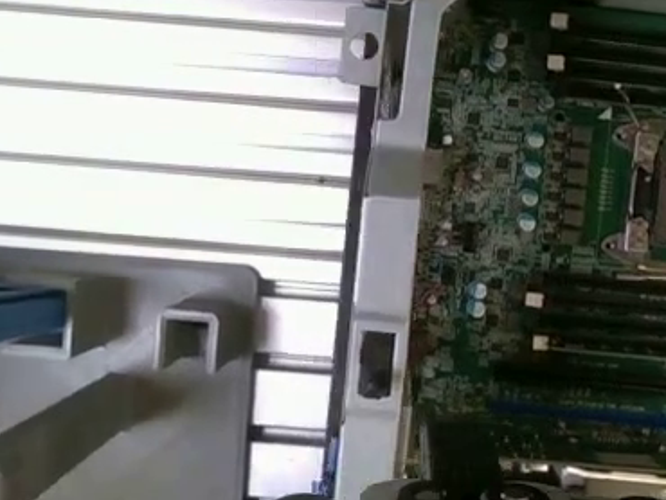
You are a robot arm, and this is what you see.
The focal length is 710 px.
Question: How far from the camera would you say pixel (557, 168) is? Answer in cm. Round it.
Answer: 35

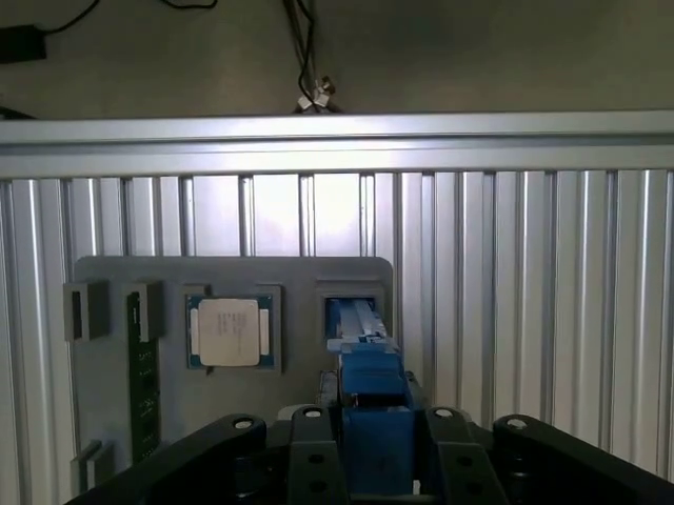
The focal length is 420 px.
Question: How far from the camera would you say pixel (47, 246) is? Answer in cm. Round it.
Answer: 27

